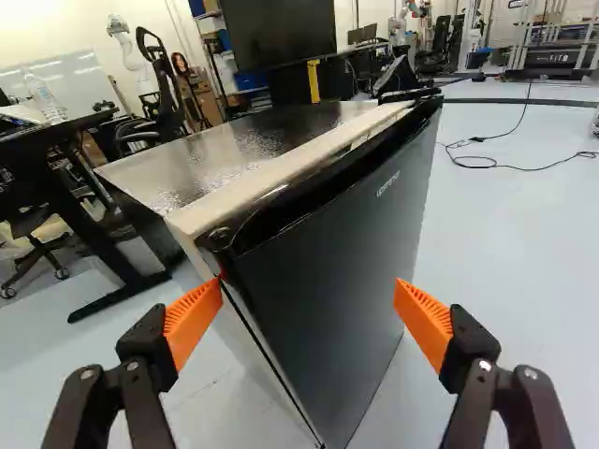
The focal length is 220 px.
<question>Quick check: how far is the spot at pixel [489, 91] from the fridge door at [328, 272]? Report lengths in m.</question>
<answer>about 5.39 metres</answer>
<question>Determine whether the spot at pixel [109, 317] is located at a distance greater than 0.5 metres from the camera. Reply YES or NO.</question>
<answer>YES</answer>
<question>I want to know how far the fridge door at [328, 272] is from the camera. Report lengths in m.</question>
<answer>about 0.24 metres</answer>
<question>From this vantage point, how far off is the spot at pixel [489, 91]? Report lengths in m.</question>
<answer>about 3.82 metres</answer>
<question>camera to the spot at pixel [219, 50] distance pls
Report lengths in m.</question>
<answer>about 3.93 metres</answer>
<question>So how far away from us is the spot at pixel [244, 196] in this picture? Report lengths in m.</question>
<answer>about 0.18 metres</answer>
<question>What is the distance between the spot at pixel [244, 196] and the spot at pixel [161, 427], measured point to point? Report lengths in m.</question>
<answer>about 0.14 metres</answer>
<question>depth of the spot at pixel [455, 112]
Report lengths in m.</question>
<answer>about 3.16 metres</answer>
